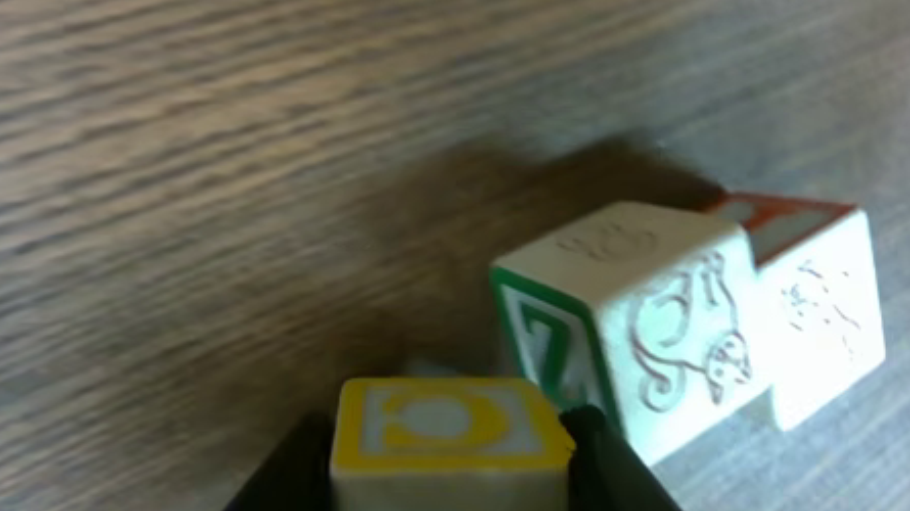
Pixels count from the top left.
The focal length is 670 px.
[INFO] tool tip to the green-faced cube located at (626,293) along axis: 0.009 m
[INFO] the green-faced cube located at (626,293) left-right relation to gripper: right
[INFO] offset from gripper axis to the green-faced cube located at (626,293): right by 0.025 m, then up by 0.021 m
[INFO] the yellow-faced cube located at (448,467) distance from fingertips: 0.019 m
